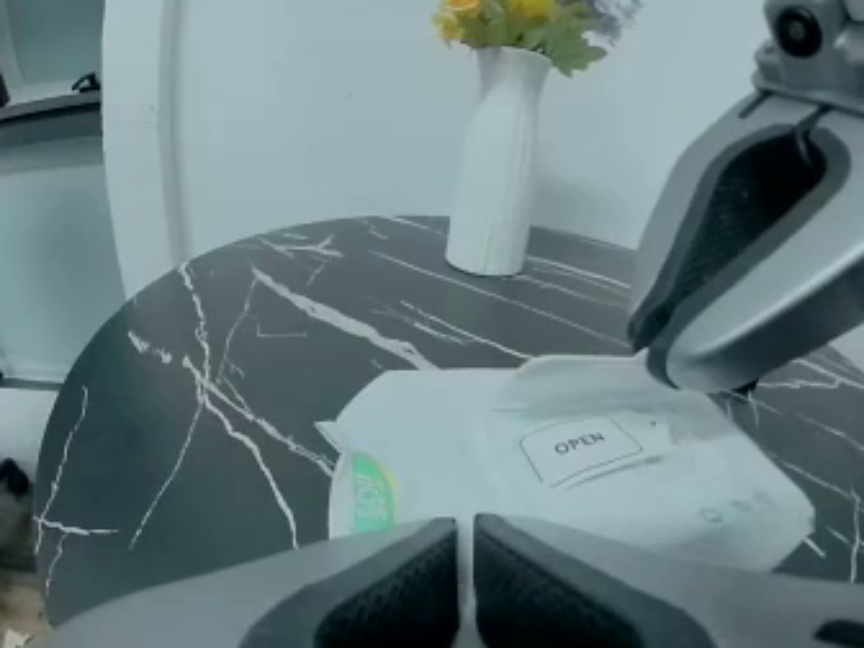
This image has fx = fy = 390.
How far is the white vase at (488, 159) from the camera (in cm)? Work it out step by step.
True size ≈ 7.7 cm
Edges: (462, 156), (533, 166)
Apparent size = √((533 - 462)² + (166 - 156)²) = 72 px
Depth = focal length × true size / apparent size = 390 × 7.7 / 72 = 41.7 cm
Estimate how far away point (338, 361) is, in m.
0.248
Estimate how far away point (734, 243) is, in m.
0.132
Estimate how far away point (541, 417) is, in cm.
14.3
